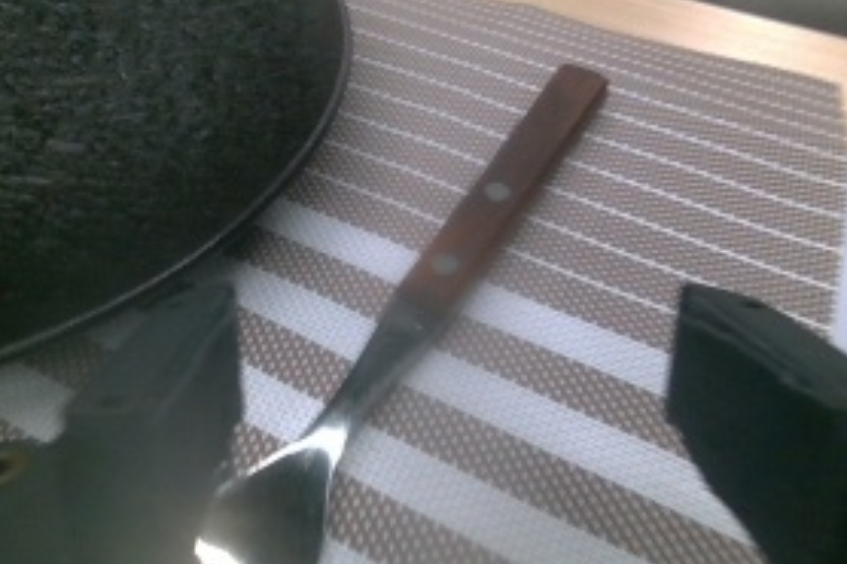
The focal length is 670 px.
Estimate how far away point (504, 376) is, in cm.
14.1
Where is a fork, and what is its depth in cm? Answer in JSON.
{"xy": [260, 547], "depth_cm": 11.8}
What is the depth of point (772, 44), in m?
0.248
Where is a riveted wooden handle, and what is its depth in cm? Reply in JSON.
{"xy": [452, 263], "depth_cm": 14.9}
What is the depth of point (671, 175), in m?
0.180
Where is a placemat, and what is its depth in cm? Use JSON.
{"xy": [531, 531], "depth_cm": 12.1}
